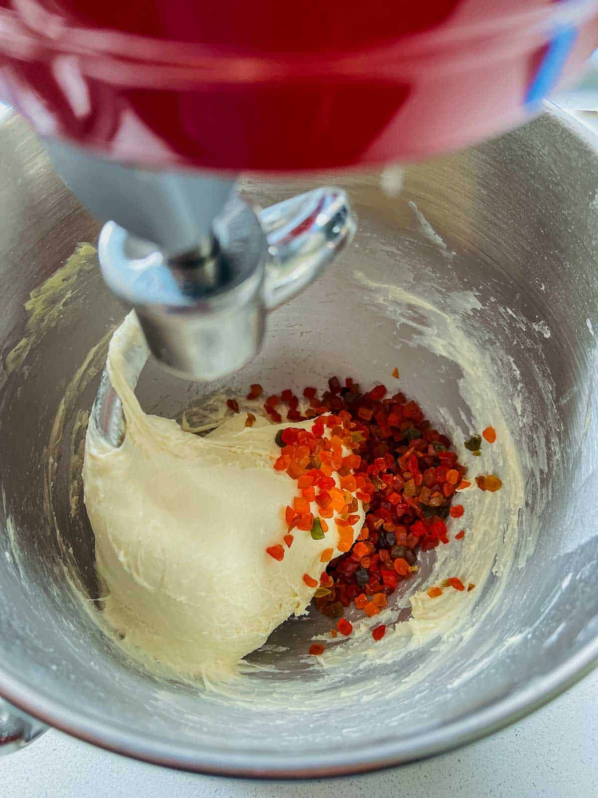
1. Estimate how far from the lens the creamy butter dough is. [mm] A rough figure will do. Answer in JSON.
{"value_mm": 381}
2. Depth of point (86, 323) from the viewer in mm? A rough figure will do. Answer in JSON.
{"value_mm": 393}
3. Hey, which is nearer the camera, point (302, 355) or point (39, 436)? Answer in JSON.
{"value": "point (39, 436)"}
